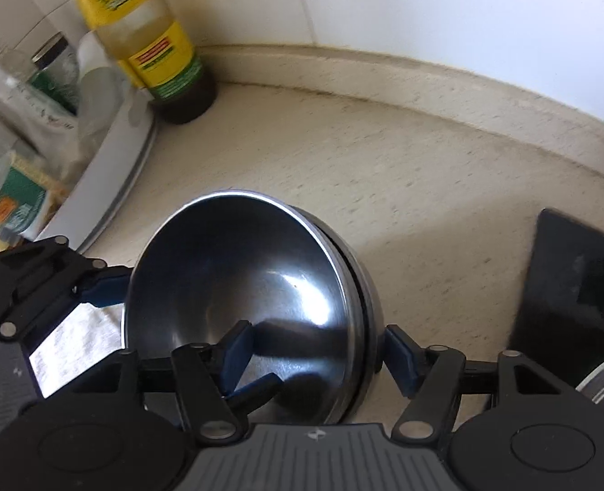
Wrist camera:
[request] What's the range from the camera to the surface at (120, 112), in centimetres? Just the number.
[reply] 27.0
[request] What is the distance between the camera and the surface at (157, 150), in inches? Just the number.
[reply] 12.7
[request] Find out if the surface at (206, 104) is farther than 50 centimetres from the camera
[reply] No
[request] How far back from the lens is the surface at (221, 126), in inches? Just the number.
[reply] 12.1
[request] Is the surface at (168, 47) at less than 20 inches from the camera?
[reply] Yes
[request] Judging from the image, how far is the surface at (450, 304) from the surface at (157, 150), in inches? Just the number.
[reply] 12.1
